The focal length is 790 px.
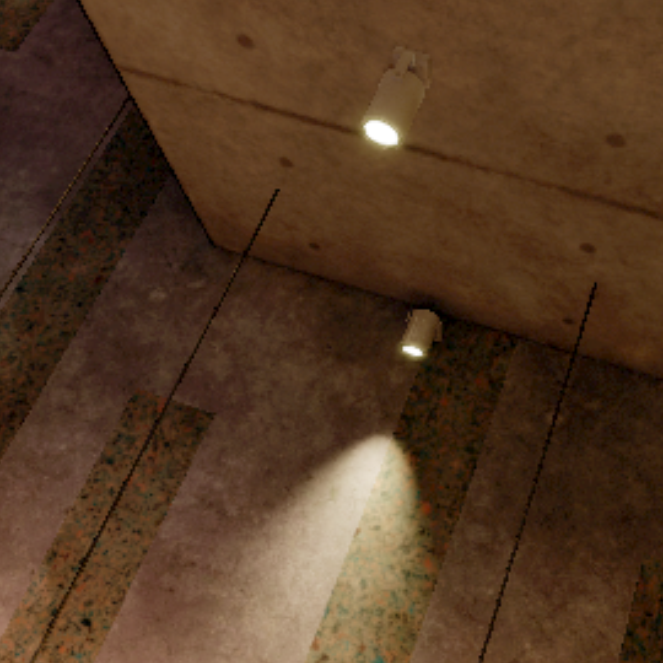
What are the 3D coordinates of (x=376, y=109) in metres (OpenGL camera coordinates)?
(0.18, 0.77, -2.77)

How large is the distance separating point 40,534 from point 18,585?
27 cm

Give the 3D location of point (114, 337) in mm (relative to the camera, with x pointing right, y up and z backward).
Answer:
(-1223, -48, -4985)

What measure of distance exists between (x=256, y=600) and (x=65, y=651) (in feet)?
3.17

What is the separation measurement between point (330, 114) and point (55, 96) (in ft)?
10.3

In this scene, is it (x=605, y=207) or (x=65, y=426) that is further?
(x=65, y=426)

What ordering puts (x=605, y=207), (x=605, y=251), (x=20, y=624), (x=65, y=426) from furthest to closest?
1. (x=65, y=426)
2. (x=20, y=624)
3. (x=605, y=251)
4. (x=605, y=207)

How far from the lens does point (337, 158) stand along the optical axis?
12.2 feet

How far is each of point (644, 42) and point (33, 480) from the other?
3.85 meters

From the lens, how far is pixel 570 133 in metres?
2.88

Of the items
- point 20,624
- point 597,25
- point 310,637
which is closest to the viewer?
point 597,25

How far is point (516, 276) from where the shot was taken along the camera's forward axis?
3.94 metres

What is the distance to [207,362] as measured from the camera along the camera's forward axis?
4.81m

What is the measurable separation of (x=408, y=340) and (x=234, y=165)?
127 cm

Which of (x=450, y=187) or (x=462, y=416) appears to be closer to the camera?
(x=450, y=187)

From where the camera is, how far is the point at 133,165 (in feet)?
18.2

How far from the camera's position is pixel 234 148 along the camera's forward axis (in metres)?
4.01

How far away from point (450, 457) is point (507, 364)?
0.65 m

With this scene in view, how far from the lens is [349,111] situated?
3.36m

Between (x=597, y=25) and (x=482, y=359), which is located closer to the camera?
(x=597, y=25)

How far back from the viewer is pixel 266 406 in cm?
463

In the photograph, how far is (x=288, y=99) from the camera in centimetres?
347

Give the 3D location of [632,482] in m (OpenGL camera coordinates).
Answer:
(1.66, -0.83, -4.07)
